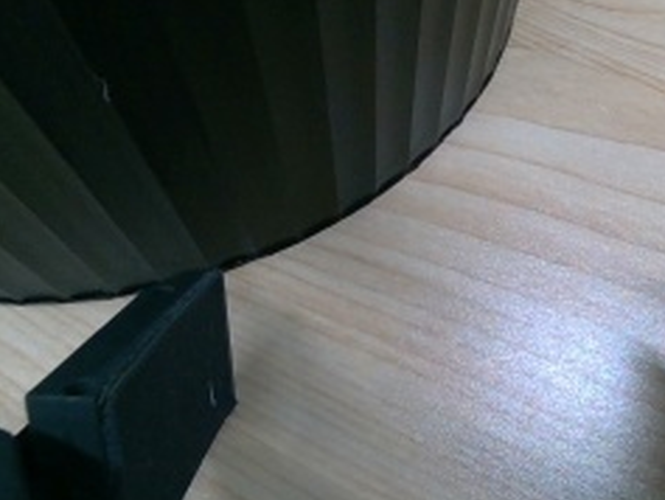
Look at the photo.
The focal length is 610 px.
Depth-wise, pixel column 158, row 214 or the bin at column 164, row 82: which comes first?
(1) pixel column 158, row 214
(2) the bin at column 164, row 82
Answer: 2
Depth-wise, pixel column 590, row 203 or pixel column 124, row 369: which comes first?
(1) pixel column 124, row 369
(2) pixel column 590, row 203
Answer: 1
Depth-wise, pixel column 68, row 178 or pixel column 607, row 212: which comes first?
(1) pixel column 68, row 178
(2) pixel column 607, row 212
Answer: 1
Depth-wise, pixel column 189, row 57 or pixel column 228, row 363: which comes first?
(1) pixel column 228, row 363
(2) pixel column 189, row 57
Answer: 2
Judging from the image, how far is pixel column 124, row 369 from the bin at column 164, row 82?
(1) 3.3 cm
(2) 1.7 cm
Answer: 1
